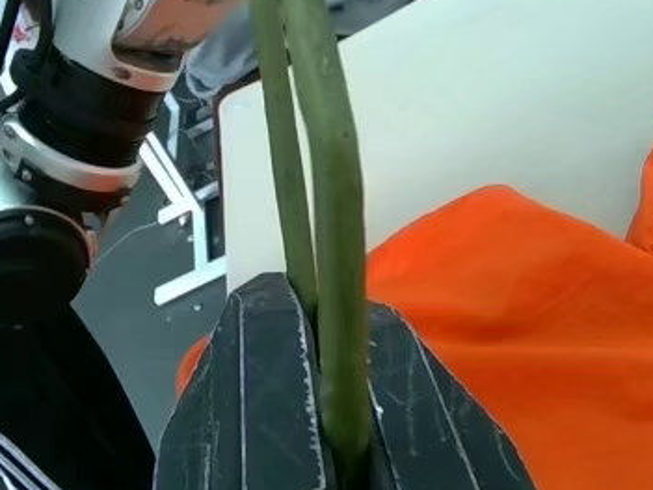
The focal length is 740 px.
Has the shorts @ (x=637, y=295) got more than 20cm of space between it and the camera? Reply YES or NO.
YES
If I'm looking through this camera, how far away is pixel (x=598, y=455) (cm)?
25.9cm
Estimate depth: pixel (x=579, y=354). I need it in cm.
29.2cm
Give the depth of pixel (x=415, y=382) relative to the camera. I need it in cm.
7.0cm
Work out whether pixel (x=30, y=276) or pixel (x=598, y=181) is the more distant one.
pixel (x=598, y=181)
